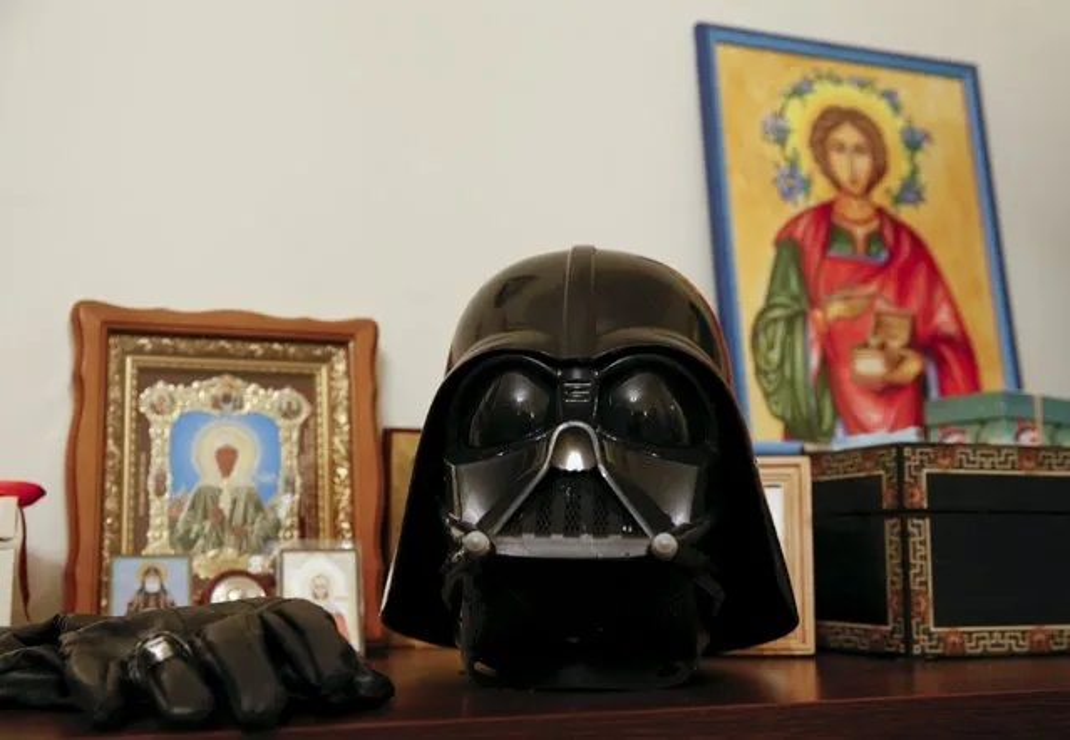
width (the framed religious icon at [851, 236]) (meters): 0.26
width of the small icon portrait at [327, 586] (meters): 0.05
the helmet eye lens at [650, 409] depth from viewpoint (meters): 1.22
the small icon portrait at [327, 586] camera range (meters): 1.44
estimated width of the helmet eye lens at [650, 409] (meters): 0.07
